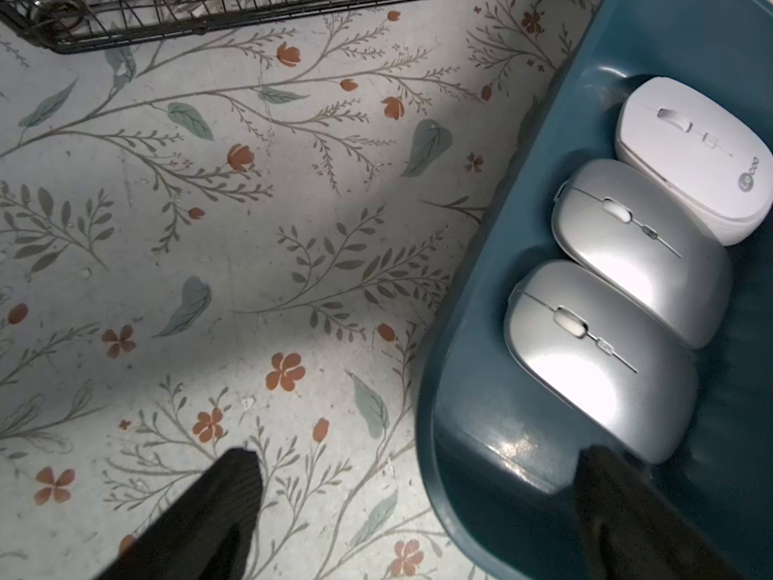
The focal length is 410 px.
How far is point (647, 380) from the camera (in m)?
0.190
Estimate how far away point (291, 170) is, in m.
0.191
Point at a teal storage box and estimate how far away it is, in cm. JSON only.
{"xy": [684, 25], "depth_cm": 20.5}
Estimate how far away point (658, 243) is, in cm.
20.0
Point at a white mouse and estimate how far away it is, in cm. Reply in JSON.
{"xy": [684, 140], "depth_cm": 21.0}
